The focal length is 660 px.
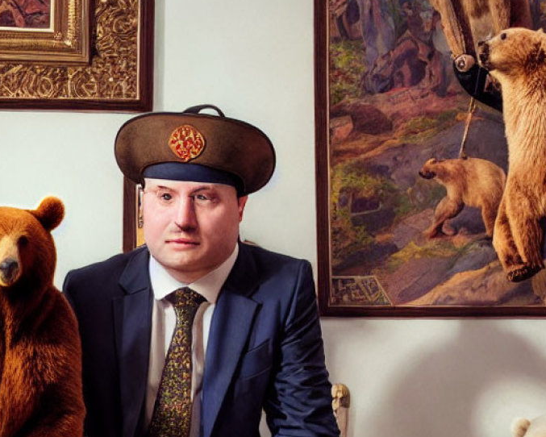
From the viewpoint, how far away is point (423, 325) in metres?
2.38

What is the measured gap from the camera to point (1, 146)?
2.22 meters

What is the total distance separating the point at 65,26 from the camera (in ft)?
7.37

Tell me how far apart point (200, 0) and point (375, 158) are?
844mm

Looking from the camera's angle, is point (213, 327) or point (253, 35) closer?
point (213, 327)

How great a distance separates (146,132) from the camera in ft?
5.00

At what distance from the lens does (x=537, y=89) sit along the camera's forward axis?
2418mm

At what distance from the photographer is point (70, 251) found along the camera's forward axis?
2.25 m

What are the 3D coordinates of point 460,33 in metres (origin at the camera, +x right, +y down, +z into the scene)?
(0.69, -0.68, 2.41)

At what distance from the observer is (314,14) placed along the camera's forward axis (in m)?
2.37

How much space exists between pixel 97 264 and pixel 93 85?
0.85 metres

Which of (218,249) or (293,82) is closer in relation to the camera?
(218,249)

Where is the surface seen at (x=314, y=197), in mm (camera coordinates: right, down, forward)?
(149, -77, 2357)

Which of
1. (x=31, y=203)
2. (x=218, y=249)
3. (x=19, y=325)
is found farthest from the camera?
(x=31, y=203)

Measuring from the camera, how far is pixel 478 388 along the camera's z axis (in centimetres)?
239

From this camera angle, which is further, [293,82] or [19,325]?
[293,82]

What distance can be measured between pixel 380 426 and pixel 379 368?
20 cm

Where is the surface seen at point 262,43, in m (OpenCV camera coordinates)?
(-0.04, -0.63, 2.35)

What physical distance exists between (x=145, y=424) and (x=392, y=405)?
110cm

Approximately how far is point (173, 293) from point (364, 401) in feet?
3.45

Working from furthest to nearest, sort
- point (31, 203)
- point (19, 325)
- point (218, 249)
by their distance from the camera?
point (31, 203) > point (218, 249) > point (19, 325)

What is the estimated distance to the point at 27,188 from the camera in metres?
2.23

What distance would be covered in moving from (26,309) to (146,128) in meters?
0.50
